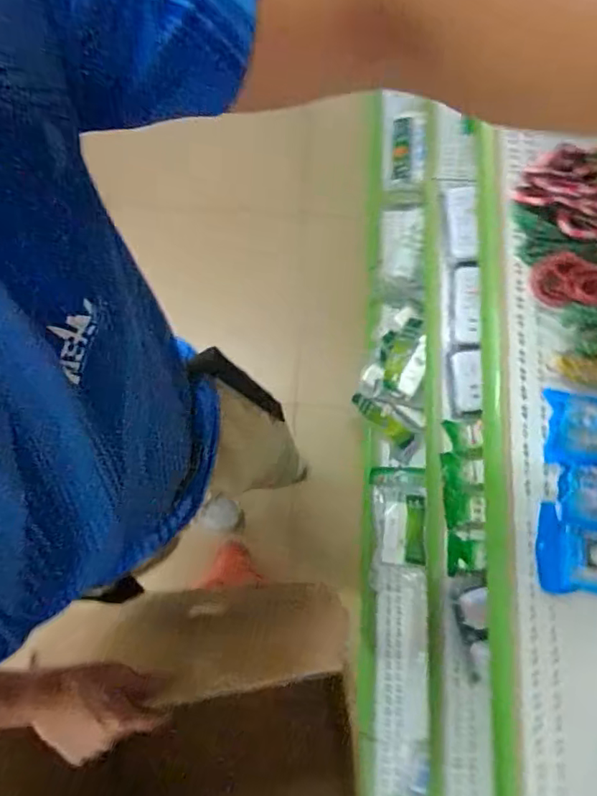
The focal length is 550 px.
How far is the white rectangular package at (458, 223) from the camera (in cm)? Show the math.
Opposite edges: (459, 186), (464, 261)
Actual size ~ 14.6 cm
Size in pixels = sqrt((464 - 459)**2 + (261 - 186)**2) = 75 px
Distance from the camera = focal length * actual size / size in pixels = 550 * 14.6 / 75 = 107.1 cm
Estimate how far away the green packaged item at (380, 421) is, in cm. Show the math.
Opposite edges: (354, 394), (410, 445)
Actual size ~ 19.2 cm
Size in pixels = sqrt((410 - 354)**2 + (445 - 394)**2) = 76 px
Distance from the camera = focal length * actual size / size in pixels = 550 * 19.2 / 76 = 138.9 cm
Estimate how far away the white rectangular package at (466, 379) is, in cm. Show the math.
Opposite edges: (465, 350), (467, 414)
Actual size ~ 11.8 cm
Size in pixels = sqrt((467 - 465)**2 + (414 - 350)**2) = 64 px
Distance from the camera = focal length * actual size / size in pixels = 550 * 11.8 / 64 = 101.4 cm
